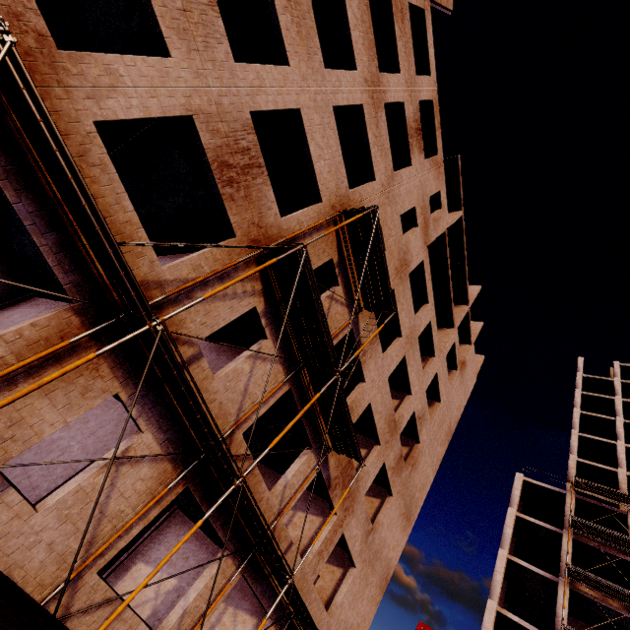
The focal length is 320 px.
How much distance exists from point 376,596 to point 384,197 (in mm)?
20465

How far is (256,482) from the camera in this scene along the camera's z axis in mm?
9656

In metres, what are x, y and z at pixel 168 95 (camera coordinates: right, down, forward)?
(-3.20, -4.79, 6.89)

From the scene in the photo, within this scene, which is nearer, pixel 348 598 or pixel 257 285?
pixel 257 285

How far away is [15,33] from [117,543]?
957 cm

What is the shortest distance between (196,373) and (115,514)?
3262 mm

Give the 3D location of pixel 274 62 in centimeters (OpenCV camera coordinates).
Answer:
(-133, -820, 1023)

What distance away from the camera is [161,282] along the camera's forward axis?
706 cm

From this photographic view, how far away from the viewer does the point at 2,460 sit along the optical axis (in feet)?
17.3

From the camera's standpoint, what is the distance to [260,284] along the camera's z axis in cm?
922

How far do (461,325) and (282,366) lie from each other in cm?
2294

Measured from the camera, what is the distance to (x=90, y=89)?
19.1ft

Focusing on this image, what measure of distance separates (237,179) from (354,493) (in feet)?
44.8

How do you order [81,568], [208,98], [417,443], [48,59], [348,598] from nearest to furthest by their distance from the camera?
1. [48,59]
2. [81,568]
3. [208,98]
4. [348,598]
5. [417,443]

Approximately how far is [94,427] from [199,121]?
9.65m

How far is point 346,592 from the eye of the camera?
14.3 m

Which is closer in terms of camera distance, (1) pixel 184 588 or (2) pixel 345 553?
(1) pixel 184 588

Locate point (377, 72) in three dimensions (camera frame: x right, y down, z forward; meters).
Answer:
(2.62, -10.15, 13.18)

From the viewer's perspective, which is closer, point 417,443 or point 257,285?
point 257,285

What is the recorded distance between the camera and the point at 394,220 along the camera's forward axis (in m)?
15.3

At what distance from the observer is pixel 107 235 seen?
487 centimetres

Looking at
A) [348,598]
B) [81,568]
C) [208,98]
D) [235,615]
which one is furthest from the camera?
[348,598]

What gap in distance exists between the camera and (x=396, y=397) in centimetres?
1930
